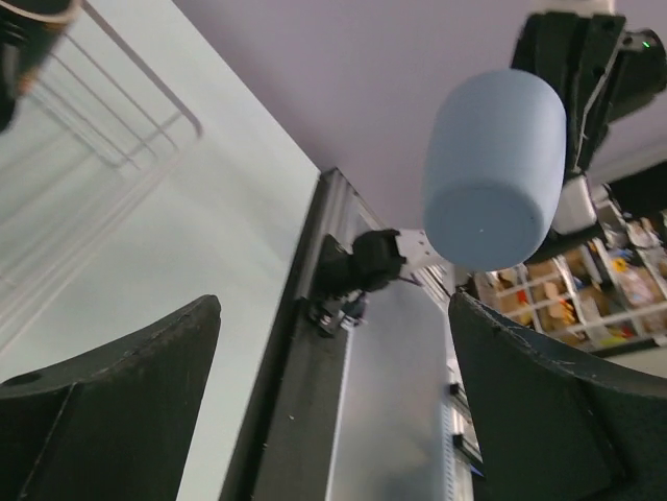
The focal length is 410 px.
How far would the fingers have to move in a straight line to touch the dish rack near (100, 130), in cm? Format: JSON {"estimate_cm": 43.2}
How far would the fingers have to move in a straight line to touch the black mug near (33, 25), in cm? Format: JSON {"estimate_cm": 32.4}
